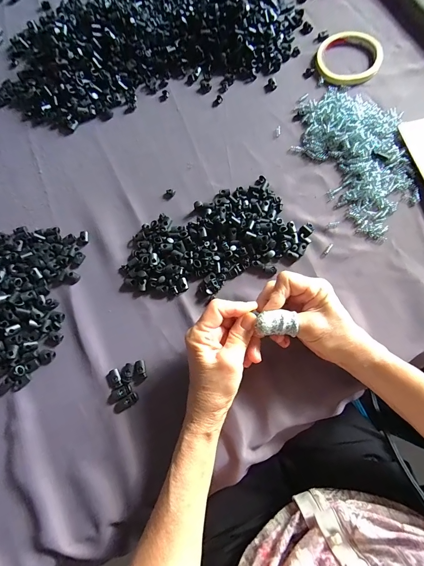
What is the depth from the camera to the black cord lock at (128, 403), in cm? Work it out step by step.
Edges: (115, 410), (138, 395)
True size across the view ≈ 3.0 cm
Size in pixels = sqrt((138 - 115)^2 + (410 - 395)^2) = 27 px
Focal length ≈ 290 px
Distance from the camera = focal length * true size / size in pixels = 290 * 3.0 / 27 = 32.2 cm
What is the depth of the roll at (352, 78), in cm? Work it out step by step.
Edges: (314, 58), (383, 58)
True size across the view ≈ 10.0 cm
Size in pixels = 383 - 314 = 69 px
Distance from the camera = focal length * true size / size in pixels = 290 * 10.0 / 69 = 42.0 cm
